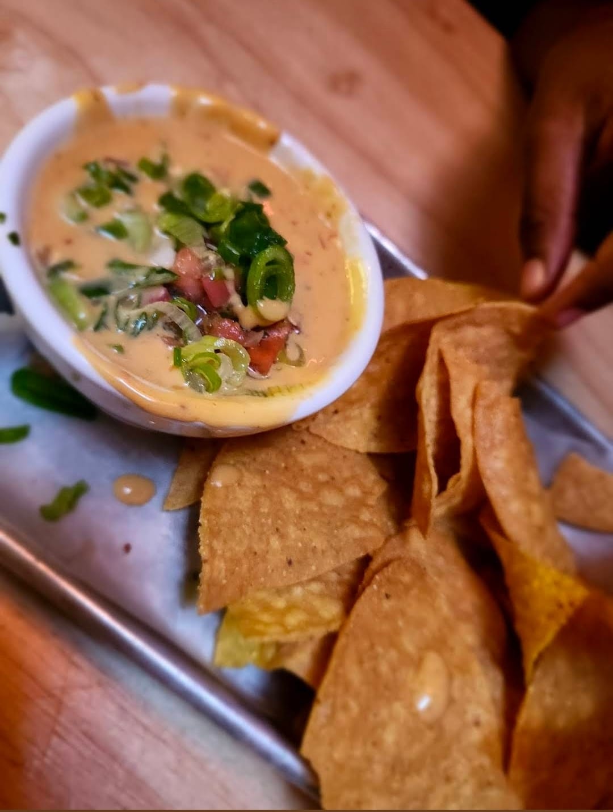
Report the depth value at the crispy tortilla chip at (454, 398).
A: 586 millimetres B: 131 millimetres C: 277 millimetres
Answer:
C
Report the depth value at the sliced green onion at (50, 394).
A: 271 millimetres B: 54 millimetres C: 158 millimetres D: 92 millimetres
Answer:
A
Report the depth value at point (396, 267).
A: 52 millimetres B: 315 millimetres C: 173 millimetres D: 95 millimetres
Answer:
B
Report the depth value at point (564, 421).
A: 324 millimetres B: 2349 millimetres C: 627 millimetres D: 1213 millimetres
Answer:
A
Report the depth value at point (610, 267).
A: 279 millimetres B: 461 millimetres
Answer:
A
